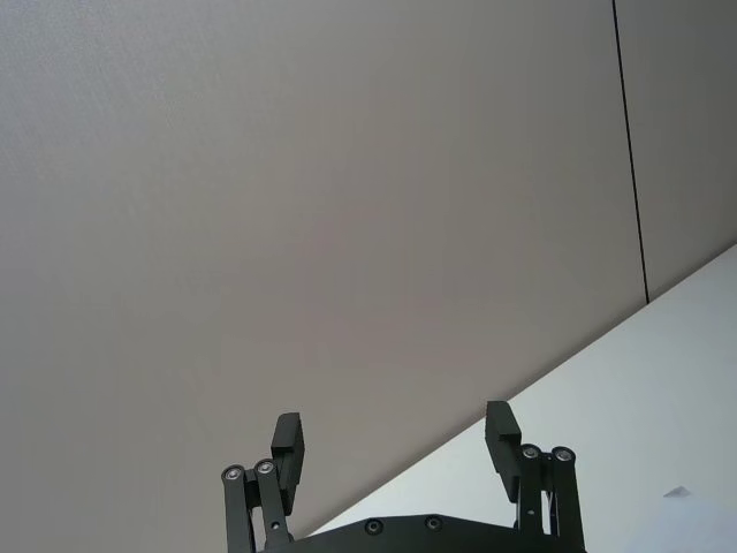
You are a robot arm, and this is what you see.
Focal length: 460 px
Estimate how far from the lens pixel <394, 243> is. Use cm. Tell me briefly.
The z-distance from the camera to pixel <394, 243> is 37.5 cm.
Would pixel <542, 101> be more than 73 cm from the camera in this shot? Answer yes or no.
no
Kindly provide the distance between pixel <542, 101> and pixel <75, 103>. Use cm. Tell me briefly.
The distance separating pixel <542, 101> and pixel <75, 103> is roughly 37.9 cm.
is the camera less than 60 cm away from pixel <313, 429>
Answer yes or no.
yes
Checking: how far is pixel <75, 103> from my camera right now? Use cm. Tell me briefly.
Pixel <75, 103> is at a depth of 26.3 cm.
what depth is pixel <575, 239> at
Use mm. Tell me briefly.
Relative to the camera, pixel <575, 239> sits at a depth of 473 mm.
